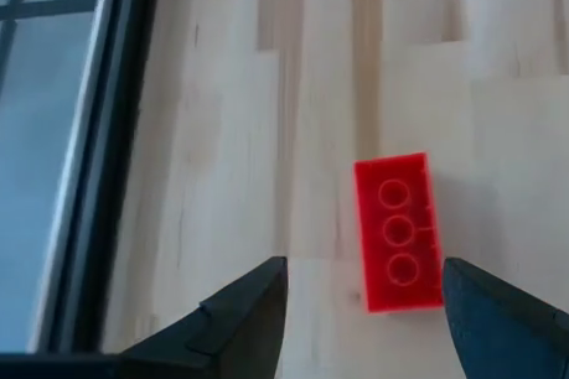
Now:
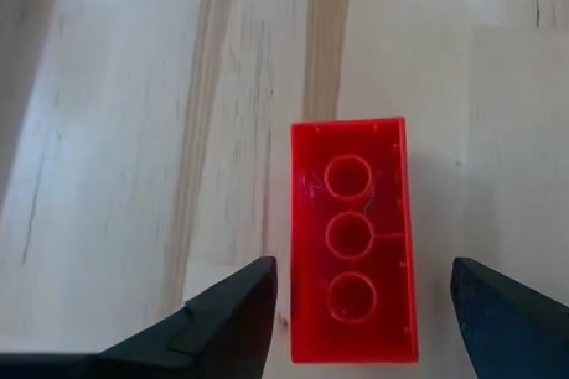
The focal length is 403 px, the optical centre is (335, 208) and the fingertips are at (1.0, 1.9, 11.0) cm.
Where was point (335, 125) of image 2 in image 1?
[381, 161]
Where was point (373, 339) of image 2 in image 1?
[418, 294]
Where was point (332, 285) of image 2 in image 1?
[390, 262]
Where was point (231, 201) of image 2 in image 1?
[313, 215]
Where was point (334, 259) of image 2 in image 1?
[389, 246]
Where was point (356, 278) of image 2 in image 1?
[405, 257]
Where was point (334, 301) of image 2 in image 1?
[391, 272]
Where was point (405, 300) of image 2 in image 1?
[437, 268]
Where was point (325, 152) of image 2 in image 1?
[376, 179]
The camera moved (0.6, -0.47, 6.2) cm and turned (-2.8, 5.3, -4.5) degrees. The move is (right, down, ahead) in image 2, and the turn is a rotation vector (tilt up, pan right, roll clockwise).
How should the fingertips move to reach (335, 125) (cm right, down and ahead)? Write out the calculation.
In image 1: (381, 161)
Lens distortion: small
With the camera's turn undone = (381, 161) rotated by (2.8, -5.3, 4.5) degrees = (348, 144)
Disparity in y = 144 − 125 = 19 px
Pixels from centre = 144 − 208 = -64 px
Depth = (focal length × move down − pixels from centre × move ahead) / disparity = (403 × (-0.47) − (-64) × 6.2) / 19 = (-189.41 − (-396.8)) / 19 = 207.39 / 19 = 10.9 cm
Right of the camera = (x − centre x) × depth / focal length = (335 − 335) × 10.9 / 403 = 0.0 cm
Down from the camera = (y − centre y) × depth / focal length = (125 − 208) × 10.9 / 403 = -2.2 cm
Offset = (right, down, depth) − fingertips = (0.0, -2.2, 10.9) − (1.0, 1.9, 11.0) = (-1.0, -4.1, -0.1) cm
Between the fingers? no
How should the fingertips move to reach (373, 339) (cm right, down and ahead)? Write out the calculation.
In image 1: (418, 294)
Lens distortion: small
With the camera's turn undone = (418, 294) rotated by (2.8, -5.3, 4.5) degrees = (373, 277)
Disparity in y = 277 − 339 = -62 px
Pixels from centre = 277 − 208 = 69 px
Depth = (focal length × move down − pixels from centre × move ahead) / disparity = (403 × (-0.47) − 69 × 6.2) / (-62) = (-189.41 − 427.8) / (-62) = -617.21 / (-62) = 10.0 cm
Right of the camera = (x − centre x) × depth / focal length = (373 − 335) × 10.0 / 403 = 0.9 cm
Down from the camera = (y − centre y) × depth / focal length = (339 − 208) × 10.0 / 403 = 3.3 cm
Offset = (right, down, depth) − fingertips = (0.9, 3.3, 10.0) − (1.0, 1.9, 11.0) = (-0.1, 1.4, -1.0) cm
Between the fingers? yes
